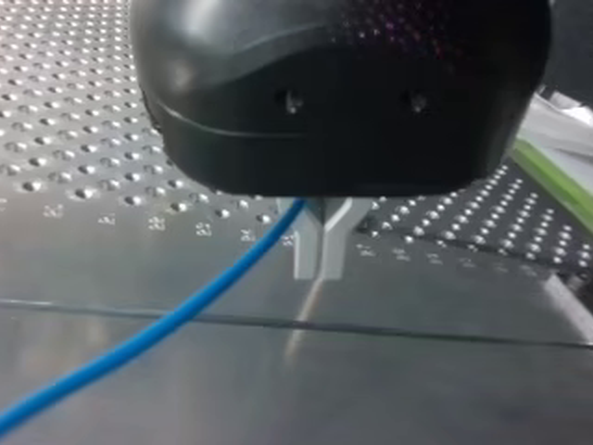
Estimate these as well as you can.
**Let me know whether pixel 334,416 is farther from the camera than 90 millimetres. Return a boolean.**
true

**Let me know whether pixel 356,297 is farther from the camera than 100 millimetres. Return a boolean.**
true

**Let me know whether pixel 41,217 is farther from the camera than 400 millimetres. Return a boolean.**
false

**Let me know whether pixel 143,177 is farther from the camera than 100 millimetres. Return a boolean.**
true

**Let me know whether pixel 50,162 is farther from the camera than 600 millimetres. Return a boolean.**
false

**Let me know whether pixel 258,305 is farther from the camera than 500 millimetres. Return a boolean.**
false

